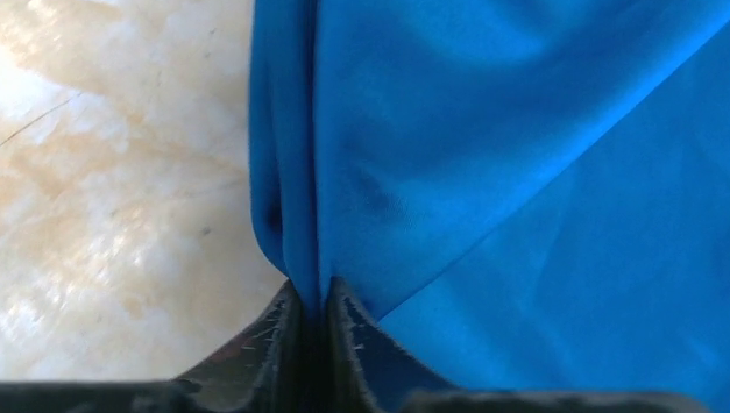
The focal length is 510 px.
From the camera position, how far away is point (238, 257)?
0.145m

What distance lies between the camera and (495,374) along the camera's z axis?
16.8 cm

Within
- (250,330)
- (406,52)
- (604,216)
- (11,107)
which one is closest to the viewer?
(250,330)

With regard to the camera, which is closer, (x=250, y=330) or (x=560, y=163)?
(x=250, y=330)

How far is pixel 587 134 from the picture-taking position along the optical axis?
0.161 meters

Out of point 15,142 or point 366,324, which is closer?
point 366,324

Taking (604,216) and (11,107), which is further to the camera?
(604,216)

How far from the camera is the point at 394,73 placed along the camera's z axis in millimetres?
153

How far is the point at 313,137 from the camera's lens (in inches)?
5.76

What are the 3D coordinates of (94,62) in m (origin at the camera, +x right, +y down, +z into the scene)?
(-0.073, -0.039, 0.132)

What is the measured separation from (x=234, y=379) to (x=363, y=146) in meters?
0.090

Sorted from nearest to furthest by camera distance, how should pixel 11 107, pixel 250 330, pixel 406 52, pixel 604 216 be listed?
pixel 250 330 → pixel 11 107 → pixel 406 52 → pixel 604 216

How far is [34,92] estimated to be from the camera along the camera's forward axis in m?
0.128

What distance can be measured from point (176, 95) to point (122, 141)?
1.9 centimetres

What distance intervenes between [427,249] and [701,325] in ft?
0.369

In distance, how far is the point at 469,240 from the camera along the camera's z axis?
160mm

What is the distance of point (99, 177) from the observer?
0.437 ft

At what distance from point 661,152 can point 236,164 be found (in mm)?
143

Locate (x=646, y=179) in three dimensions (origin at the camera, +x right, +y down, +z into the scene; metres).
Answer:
(0.096, -0.009, 0.178)

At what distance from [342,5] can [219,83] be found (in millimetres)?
42

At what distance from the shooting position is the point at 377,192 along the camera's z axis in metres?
0.151

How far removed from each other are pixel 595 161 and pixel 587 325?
56mm

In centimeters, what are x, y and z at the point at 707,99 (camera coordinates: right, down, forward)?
(11.9, -3.7, 18.4)
